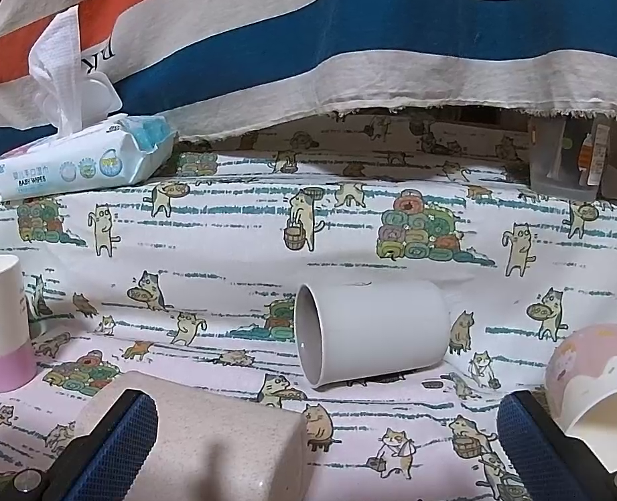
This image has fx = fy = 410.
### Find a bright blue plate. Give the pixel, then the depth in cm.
I don't see the bright blue plate anywhere in the frame.

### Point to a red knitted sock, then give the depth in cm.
I can't tell, because I don't see any red knitted sock.

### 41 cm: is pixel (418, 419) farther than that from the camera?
no

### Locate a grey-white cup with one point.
(369, 335)

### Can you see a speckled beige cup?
yes

